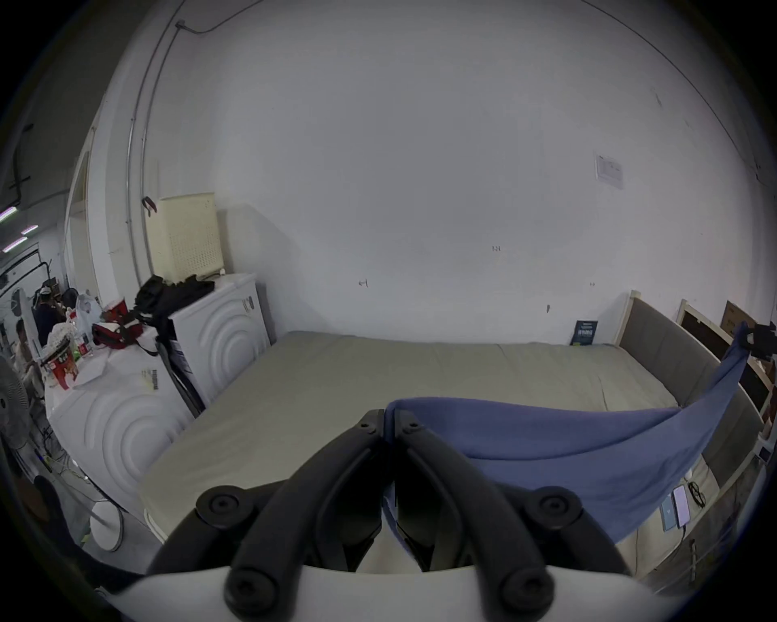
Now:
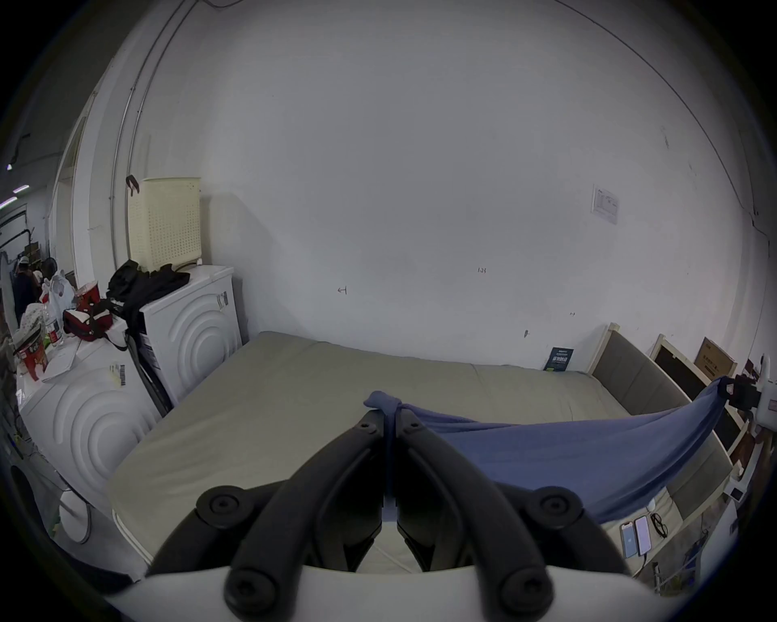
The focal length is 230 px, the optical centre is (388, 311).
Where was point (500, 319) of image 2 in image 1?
[520, 297]
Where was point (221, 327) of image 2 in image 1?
[249, 330]
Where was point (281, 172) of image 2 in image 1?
[292, 179]
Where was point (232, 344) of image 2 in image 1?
[261, 345]
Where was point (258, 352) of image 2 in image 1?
[286, 351]
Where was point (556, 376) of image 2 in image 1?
[583, 350]
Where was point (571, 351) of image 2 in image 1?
[595, 323]
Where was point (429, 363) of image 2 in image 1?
[454, 346]
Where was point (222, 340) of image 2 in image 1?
[251, 342]
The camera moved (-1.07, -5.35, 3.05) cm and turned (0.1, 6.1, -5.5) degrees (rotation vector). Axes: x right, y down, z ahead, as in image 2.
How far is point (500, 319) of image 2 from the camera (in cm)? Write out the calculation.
Match in image 1: (520, 297)
Lens distortion: too large to triangulate
Depth by eye ≈ 105.8 cm
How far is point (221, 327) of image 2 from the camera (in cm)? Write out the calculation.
Match in image 1: (249, 330)
Lens distortion: too large to triangulate
Depth by eye ≈ 96.3 cm
